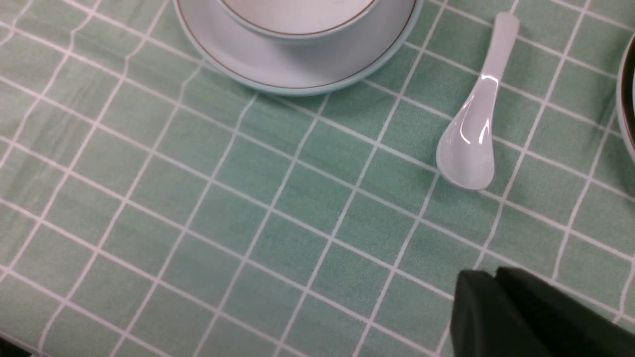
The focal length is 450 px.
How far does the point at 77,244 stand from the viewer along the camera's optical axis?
316mm

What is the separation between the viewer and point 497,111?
0.327 metres

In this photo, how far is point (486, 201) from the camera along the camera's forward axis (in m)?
0.316

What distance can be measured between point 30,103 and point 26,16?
0.072m

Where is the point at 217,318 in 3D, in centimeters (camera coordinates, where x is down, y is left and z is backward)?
(8.9, 7.4, -30.6)

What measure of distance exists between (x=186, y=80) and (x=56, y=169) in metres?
0.113

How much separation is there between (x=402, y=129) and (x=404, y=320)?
0.134 m

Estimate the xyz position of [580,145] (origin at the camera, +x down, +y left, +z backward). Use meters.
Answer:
(-0.029, -0.181, -0.323)

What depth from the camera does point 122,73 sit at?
1.108 feet

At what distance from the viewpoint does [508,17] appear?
1.106 ft

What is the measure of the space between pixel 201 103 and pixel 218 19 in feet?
0.203

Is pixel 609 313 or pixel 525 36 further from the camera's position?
pixel 525 36

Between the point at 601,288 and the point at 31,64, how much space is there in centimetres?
44.1

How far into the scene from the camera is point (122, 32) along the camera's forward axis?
0.343 m

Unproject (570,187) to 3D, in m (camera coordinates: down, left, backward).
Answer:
(0.000, -0.171, -0.318)

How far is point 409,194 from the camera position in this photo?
31.8cm

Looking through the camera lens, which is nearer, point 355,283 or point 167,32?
point 355,283

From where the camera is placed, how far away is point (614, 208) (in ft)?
1.033

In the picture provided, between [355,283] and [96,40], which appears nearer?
[355,283]

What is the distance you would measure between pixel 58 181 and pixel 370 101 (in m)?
0.233

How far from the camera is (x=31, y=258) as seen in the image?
12.41 inches
